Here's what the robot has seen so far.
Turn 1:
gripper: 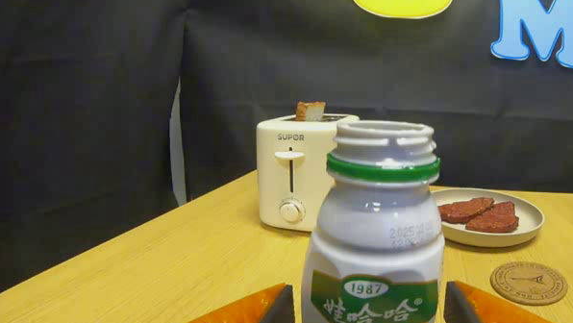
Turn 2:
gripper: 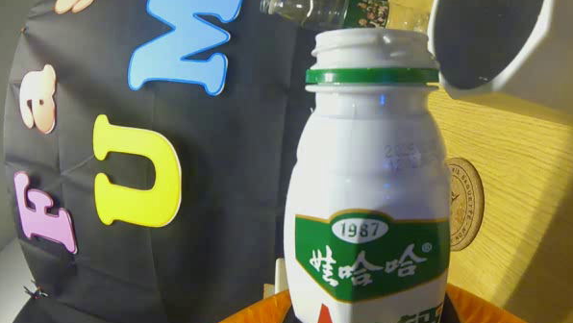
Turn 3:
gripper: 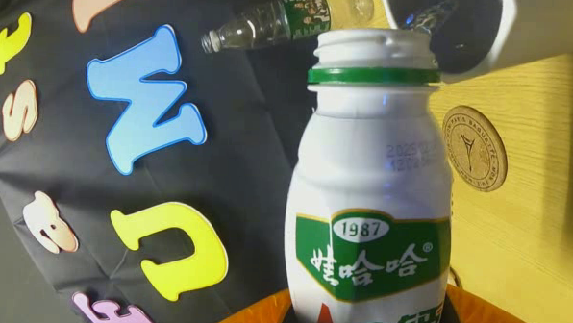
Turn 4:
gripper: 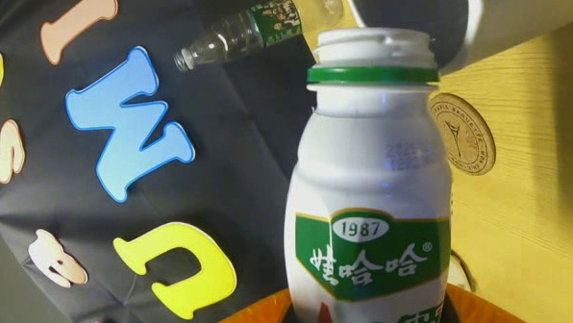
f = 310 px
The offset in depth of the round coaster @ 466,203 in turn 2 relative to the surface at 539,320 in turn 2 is 113 mm.
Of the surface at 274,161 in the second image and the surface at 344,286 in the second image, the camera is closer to the surface at 344,286 in the second image.
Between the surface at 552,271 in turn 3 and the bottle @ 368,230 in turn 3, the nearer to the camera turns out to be the bottle @ 368,230 in turn 3.
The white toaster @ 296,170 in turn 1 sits 390 mm from the camera.
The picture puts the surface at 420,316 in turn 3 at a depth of 87 mm.
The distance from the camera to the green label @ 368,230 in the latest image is 78 mm.
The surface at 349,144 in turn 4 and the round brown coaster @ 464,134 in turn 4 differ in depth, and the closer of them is the surface at 349,144 in turn 4.
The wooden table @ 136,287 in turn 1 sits 266 mm from the camera.
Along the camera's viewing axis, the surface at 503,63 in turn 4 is 166 mm out.
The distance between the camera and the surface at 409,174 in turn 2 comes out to 77 mm.
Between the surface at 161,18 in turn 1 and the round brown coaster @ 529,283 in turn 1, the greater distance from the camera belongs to the surface at 161,18 in turn 1.
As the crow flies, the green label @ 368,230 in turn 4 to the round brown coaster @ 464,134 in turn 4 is 230 mm.
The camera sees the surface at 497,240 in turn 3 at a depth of 265 mm.
